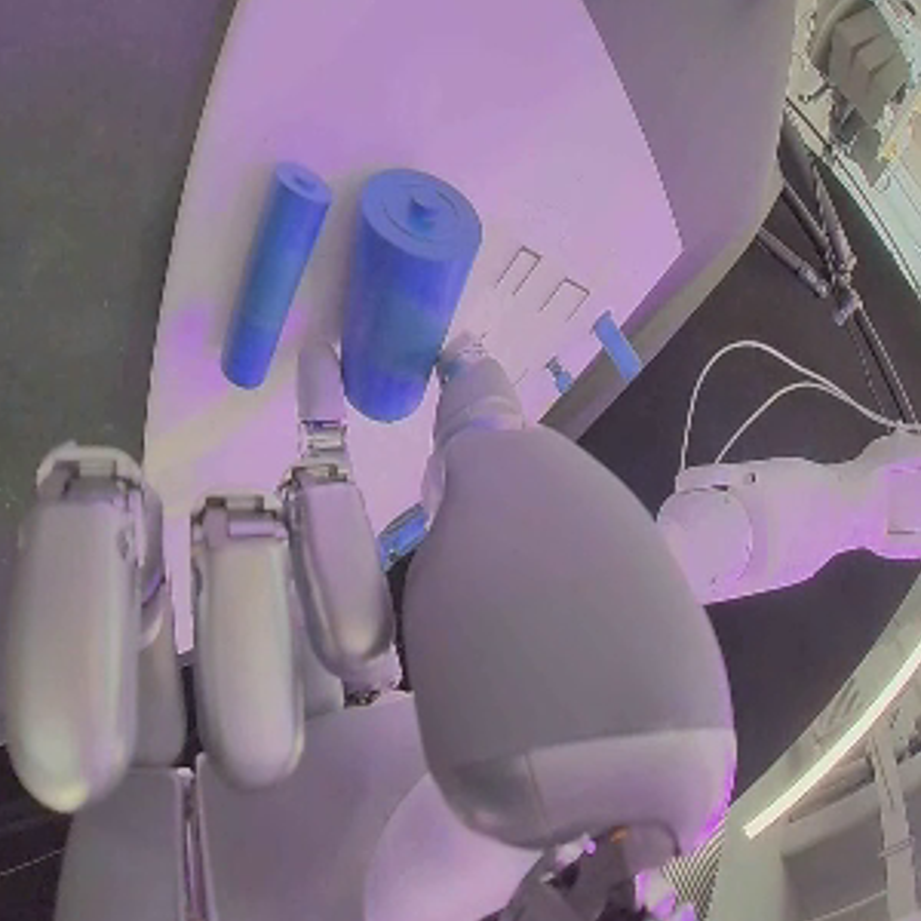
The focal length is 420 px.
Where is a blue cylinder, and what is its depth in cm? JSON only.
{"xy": [299, 198], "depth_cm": 8.4}
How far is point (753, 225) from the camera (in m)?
0.474
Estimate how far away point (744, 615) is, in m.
0.795
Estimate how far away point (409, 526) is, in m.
0.373
